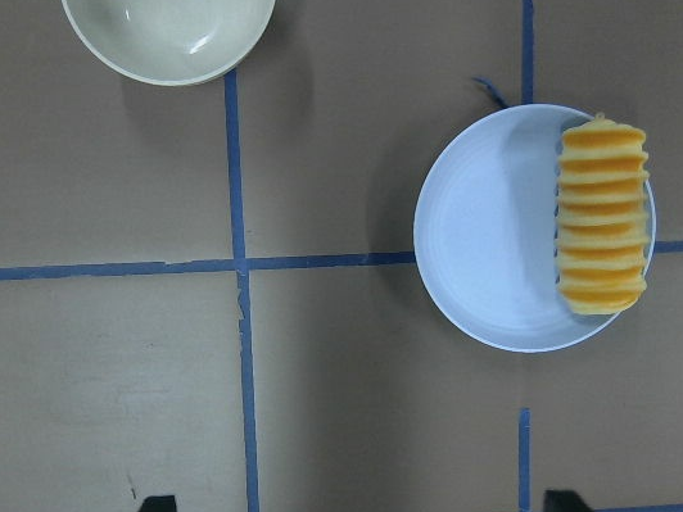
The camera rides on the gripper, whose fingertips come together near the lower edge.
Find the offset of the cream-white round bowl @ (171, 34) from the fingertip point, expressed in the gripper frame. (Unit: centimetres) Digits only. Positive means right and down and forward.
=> (-12.5, -22.6, 33.9)
